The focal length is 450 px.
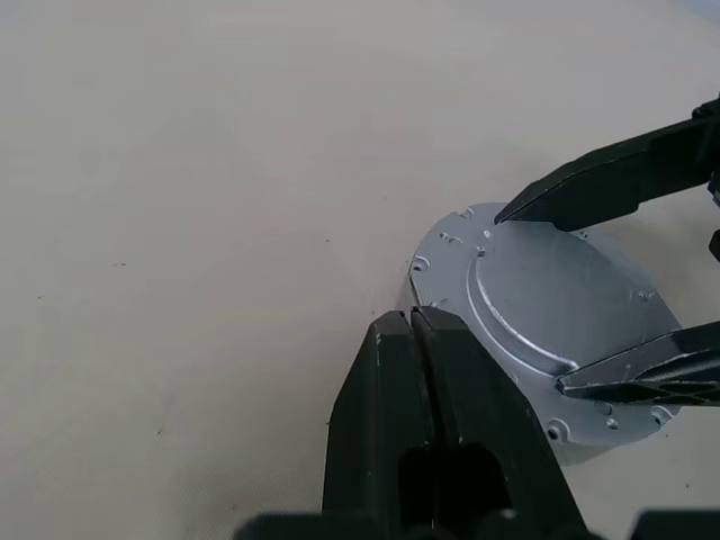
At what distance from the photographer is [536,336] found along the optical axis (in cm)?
12.5

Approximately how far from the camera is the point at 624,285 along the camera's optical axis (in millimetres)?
147

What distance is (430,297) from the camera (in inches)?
5.20

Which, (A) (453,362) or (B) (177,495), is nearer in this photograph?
(A) (453,362)

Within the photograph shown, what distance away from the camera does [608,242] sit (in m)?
0.16

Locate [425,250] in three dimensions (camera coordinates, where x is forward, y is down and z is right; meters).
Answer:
(0.143, -0.007, 0.021)

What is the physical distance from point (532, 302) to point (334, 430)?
0.286ft

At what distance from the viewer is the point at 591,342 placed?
0.412ft

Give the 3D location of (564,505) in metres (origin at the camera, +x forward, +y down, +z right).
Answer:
(0.056, 0.030, 0.026)

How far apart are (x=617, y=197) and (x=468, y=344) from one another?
0.371 feet

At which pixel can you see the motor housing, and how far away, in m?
(550, 303), 0.134 m

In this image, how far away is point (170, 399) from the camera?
12.8cm

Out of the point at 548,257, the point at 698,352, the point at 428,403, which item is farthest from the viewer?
the point at 548,257

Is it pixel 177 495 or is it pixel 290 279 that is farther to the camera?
pixel 290 279

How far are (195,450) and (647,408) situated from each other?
0.403 feet

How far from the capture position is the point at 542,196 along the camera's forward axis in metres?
0.15

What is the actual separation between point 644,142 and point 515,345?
8.3 centimetres

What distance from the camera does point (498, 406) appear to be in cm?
6.5
